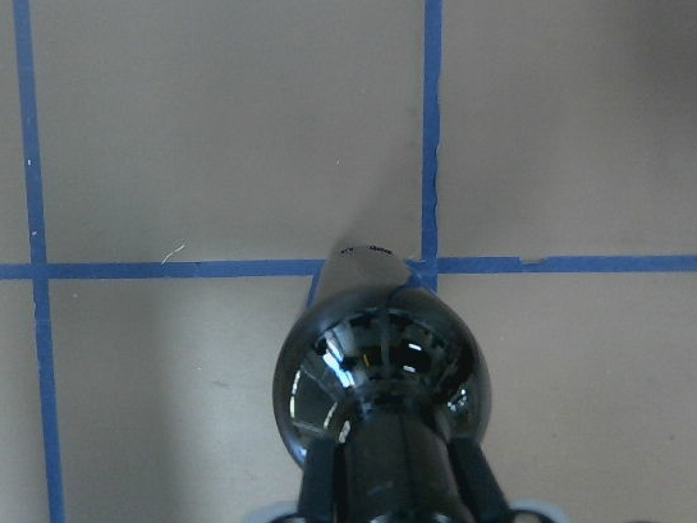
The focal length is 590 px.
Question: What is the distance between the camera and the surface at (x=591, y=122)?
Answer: 0.345 m

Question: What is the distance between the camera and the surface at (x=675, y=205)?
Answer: 0.350 m

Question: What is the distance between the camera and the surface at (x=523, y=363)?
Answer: 0.367 m

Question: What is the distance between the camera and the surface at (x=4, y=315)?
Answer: 0.376 m

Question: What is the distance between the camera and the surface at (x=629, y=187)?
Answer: 0.350 m

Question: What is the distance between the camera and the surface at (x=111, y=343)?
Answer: 0.376 m

